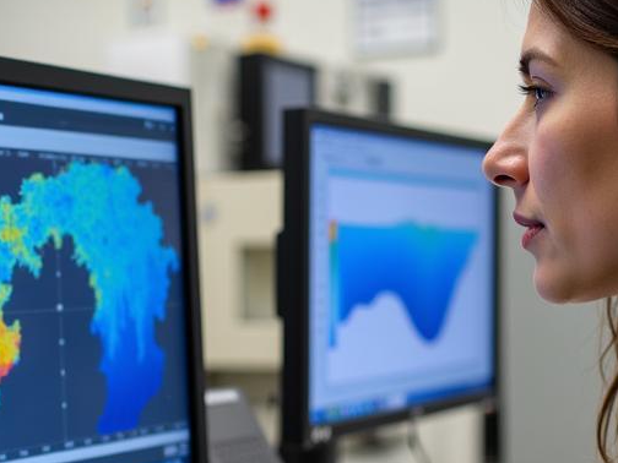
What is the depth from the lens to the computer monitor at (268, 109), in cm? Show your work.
Edge pixels: (276, 54), (276, 169)
Real size across the view ≈ 31.1 cm
Apparent size = 169 − 54 = 115 px
Focal length ≈ 1280 px
Depth = focal length × real size ÷ apparent size = 1280 × 31.1 ÷ 115 = 346.2 cm
